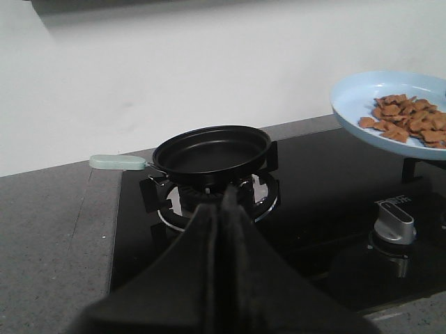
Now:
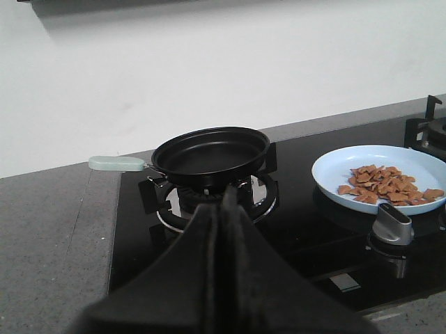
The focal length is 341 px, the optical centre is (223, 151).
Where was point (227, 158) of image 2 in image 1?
[228, 157]
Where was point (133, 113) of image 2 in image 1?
[134, 111]
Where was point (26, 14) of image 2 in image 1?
[27, 13]
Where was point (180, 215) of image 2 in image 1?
[181, 214]
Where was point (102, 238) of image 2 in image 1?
[103, 237]
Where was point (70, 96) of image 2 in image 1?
[70, 94]
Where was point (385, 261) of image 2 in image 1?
[386, 260]
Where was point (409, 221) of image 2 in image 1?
[411, 220]
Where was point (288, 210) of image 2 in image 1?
[289, 209]
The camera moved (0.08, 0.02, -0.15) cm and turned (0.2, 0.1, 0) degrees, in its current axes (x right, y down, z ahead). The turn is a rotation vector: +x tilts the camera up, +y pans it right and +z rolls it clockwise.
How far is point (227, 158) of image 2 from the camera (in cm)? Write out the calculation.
Match in image 1: (228, 157)
Lens distortion: small
With the camera's turn undone = (228, 157) rotated by (-0.2, -0.1, 0) degrees = (227, 158)
Parallax in x = 227 - 227 = 0 px, too small to triangulate
Depth: about 51.7 cm
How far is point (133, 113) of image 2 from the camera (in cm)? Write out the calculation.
Match in image 1: (134, 111)
Lens distortion: small
With the camera's turn undone = (134, 111) rotated by (-0.2, -0.1, 0) degrees = (133, 112)
Parallax in y = 112 - 113 = -1 px, too small to triangulate
Depth: about 71.8 cm
